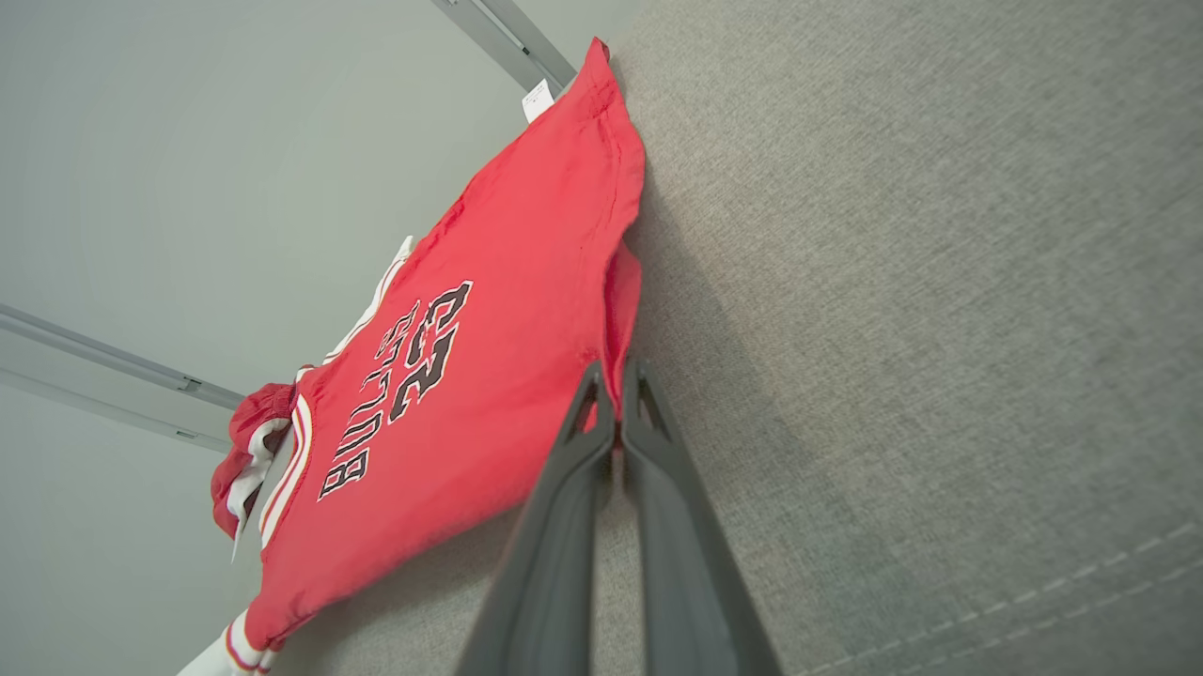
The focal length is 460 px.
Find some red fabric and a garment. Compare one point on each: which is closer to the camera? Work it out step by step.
Red fabric: pixel (269, 405), depth ≈ 55.9 cm
Garment: pixel (432, 402), depth ≈ 21.4 cm
Depths: 21.4 < 55.9
Answer: garment
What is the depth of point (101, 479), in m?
0.76
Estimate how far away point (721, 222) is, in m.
0.17
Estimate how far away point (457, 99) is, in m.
0.66
